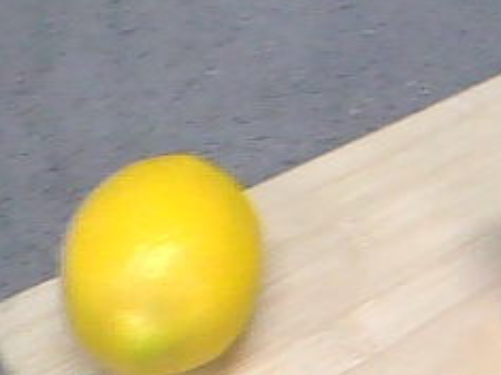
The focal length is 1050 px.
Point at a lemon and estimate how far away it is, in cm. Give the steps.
Position in the image: (160, 241)
Opposite edges: (62, 265), (261, 265)
Span in pixels = 261 − 62 = 199 px
Real span ≈ 6.3 cm
Distance from the camera = focal length × real span ÷ span in pixels = 1050 × 6.3 ÷ 199 = 33.2 cm
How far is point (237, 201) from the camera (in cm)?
34.2
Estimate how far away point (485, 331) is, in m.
0.379
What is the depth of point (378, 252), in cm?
40.6
